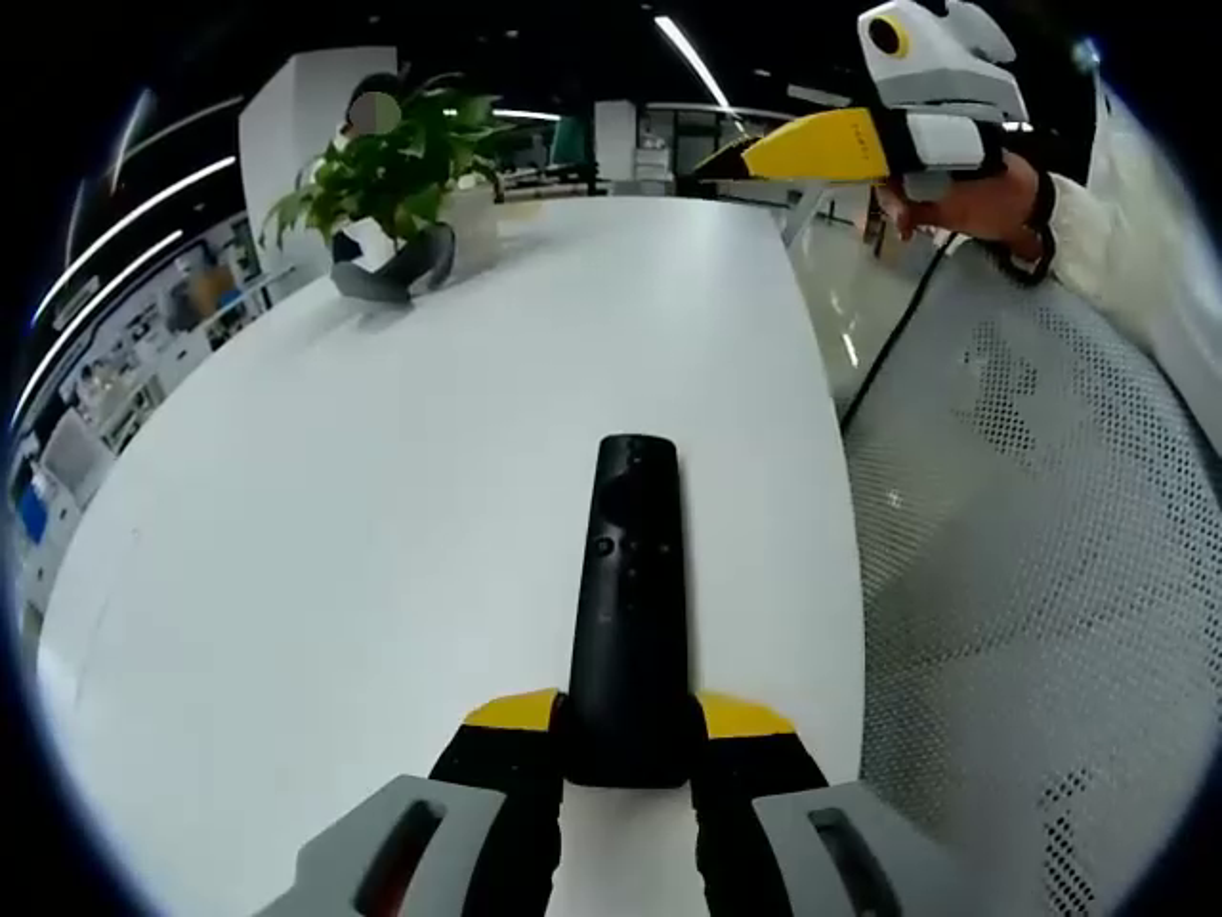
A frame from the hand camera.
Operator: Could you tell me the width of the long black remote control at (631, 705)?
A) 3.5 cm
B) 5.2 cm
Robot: A
